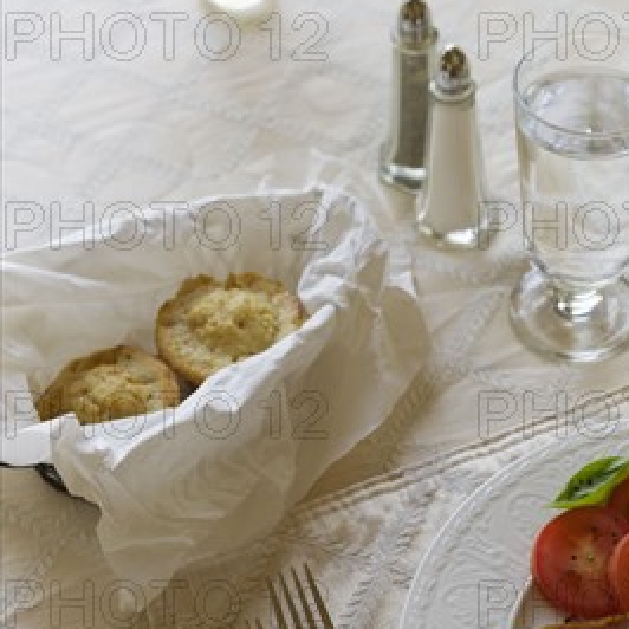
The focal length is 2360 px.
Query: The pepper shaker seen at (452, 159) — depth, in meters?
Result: Approximately 1.092 m.
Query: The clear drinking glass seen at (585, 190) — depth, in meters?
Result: Approximately 1.028 m.
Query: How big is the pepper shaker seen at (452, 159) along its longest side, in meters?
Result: It's about 0.093 m long.
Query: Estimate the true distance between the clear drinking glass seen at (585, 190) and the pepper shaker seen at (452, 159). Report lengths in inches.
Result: roughly 3.5 in
